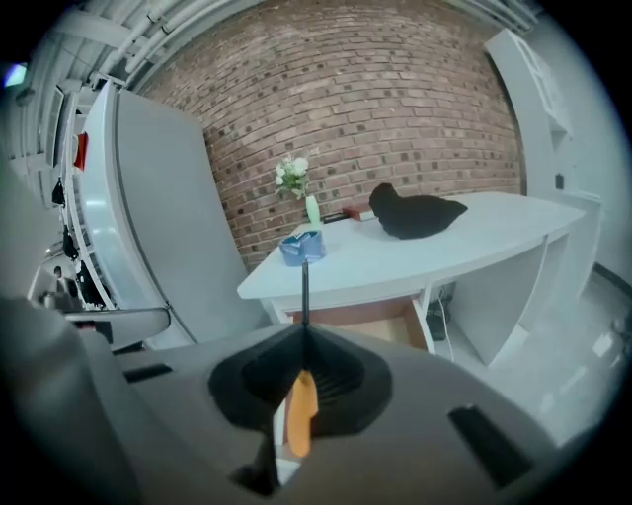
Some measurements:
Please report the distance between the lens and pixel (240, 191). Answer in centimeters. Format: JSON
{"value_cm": 75.1}
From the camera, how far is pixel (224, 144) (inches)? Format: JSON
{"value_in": 25.9}
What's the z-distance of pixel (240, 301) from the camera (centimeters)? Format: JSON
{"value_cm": 73.6}
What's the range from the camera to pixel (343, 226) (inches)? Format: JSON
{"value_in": 19.6}
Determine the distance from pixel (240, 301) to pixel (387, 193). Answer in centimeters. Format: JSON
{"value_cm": 80.3}
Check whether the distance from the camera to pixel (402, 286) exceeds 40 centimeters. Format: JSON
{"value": false}
